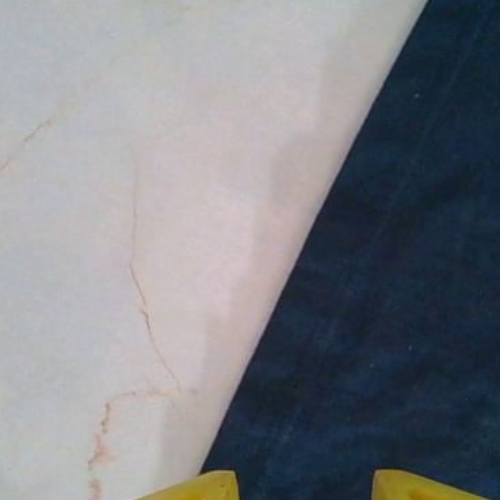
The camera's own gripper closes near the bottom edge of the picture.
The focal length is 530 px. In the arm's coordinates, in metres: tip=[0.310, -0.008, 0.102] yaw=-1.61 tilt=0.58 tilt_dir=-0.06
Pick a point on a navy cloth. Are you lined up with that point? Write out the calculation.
Navy cloth: at (497, 327)
Spot straight below the gripper: (300, 439)
Gap right in the image ≈ 0.067 m
Gap up in the image ≈ 0.036 m
Image right, in the arm's axes = (cos(yaw), sin(yaw)) = (cos(-1.61), sin(-1.61)) = (-0.039, -0.999)
Image up, in the arm's axes = (-sin(yaw), cos(yaw)) = (0.999, -0.039)
Move = gap right × image right + gap up × image up = 0.067 × (-0.039, -0.999) + 0.036 × (0.999, -0.039) = (0.033, -0.068) m
New position = tip + move = (0.310, -0.008) + (0.033, -0.068) = (0.343, -0.076) m
Distance to move = √(0.033² + (-0.068)²) = 0.076 m
Lined up (within 0.02 m)? 0.076 ≥ 0.02, so no
